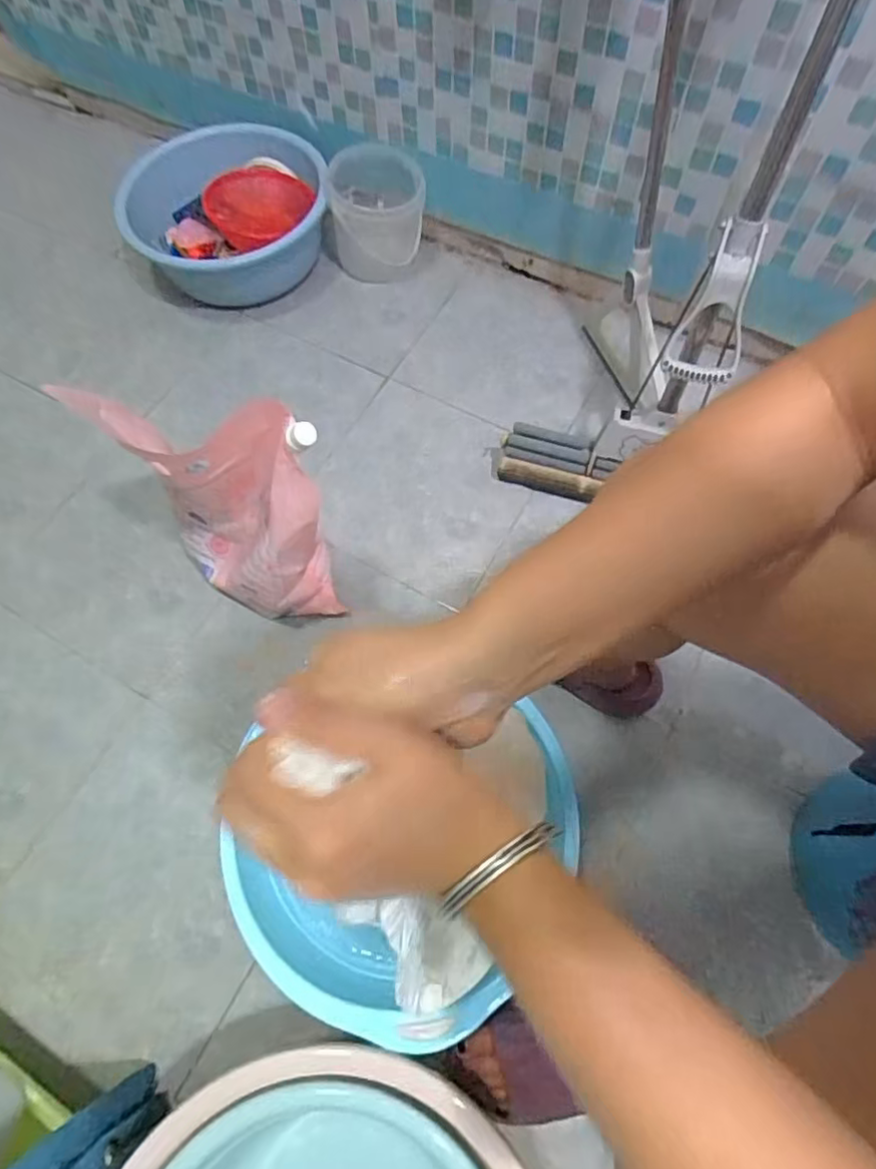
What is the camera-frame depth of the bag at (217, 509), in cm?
69.9
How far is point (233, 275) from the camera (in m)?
0.987
